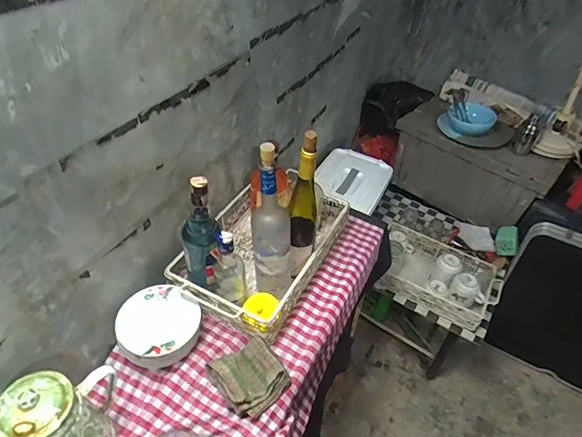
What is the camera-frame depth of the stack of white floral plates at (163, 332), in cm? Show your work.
Edges: (114, 327), (200, 327)
True size parallel to the image plane: about 16.5 cm
Size in the image = 200 - 114 = 86 px
Focal length: about 400 px
Depth = focal length * true size / size in the image = 400 * 16.5 / 86 = 76.7 cm
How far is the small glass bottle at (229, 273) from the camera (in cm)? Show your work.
Edges: (224, 230), (232, 303)
True size parallel to the image plane: about 14.1 cm
Size in the image = sqrt((232 - 224)^2 + (303 - 230)^2) = 73 px
Depth = focal length * true size / size in the image = 400 * 14.1 / 73 = 77.3 cm
